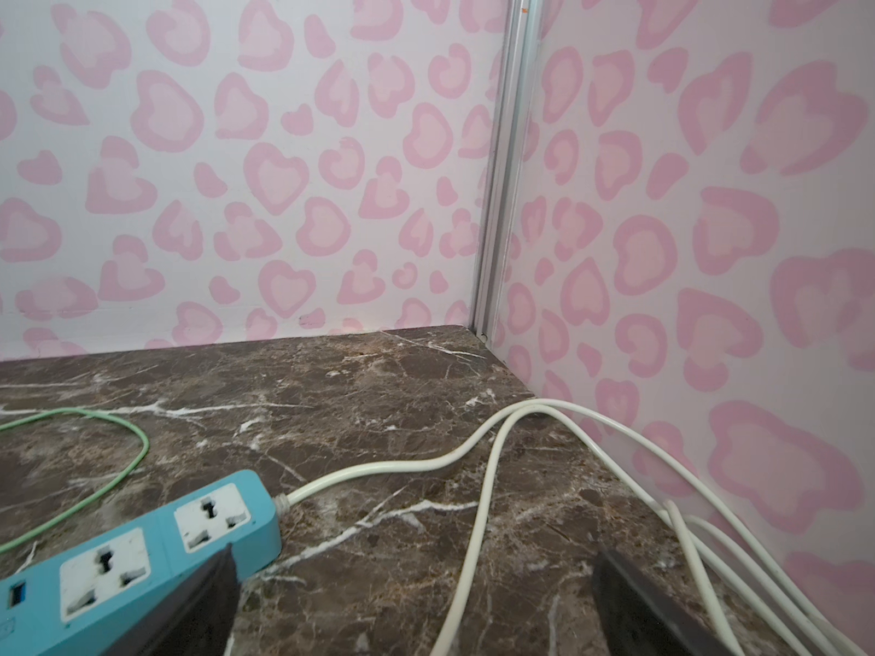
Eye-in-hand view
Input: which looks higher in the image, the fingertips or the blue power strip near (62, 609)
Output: The fingertips.
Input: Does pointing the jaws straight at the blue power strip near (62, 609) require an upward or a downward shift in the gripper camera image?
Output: Down.
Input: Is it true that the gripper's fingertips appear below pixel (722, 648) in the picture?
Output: No.
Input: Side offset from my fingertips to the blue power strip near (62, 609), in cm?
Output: 16.2 cm left.
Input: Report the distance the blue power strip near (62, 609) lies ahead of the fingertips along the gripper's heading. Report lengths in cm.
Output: 3.3 cm.
